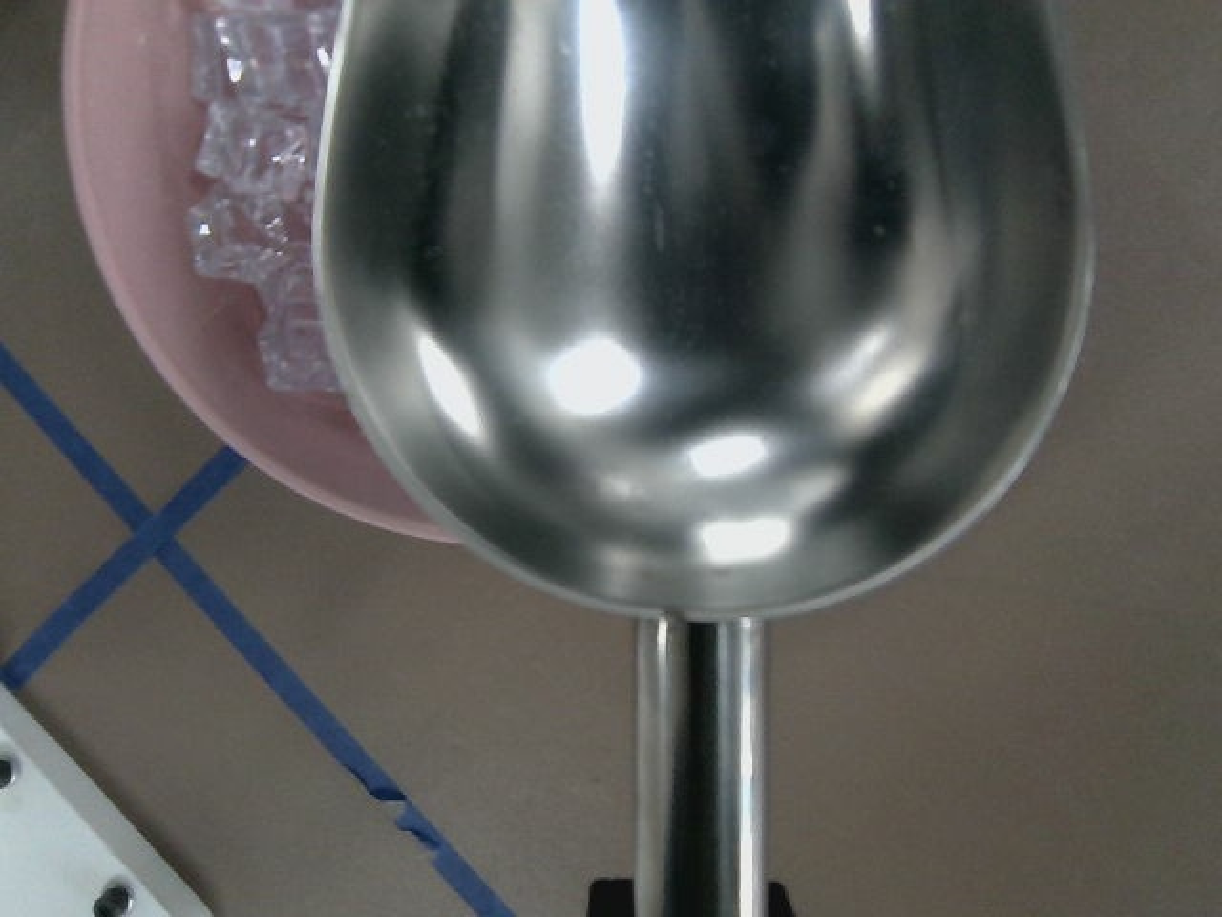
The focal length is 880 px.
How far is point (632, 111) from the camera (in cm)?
11.9
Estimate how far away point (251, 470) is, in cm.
30.1
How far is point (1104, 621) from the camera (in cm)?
28.1
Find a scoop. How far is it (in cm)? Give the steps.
Pixel: (701, 287)
Opposite edges: (382, 458), (1026, 458)
Size in pixels = 1026 - 382 = 644 px
Physical size ≈ 8.9 cm
Depth = focal length · physical size / size in pixels = 880 · 8.9 / 644 = 12.2 cm
